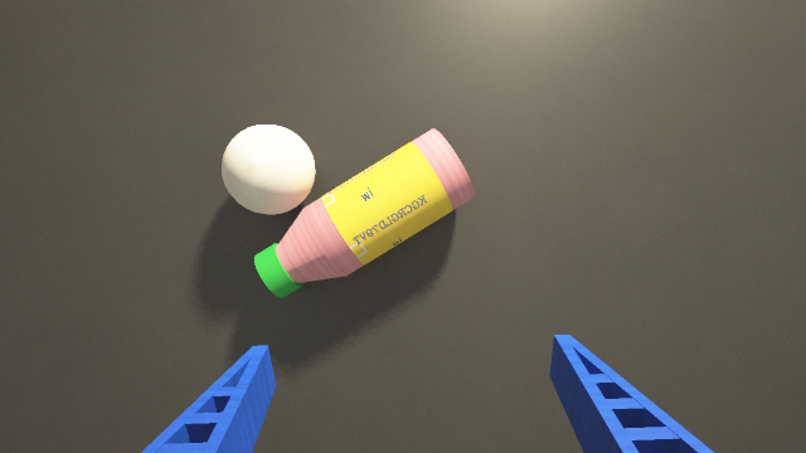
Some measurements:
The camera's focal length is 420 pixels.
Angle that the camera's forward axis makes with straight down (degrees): 2 degrees
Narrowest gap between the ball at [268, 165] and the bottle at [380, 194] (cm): 0.4 centimeters
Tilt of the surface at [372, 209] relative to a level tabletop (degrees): 1 degree
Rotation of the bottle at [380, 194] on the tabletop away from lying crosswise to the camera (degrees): 32 degrees
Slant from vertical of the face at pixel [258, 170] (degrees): 79 degrees
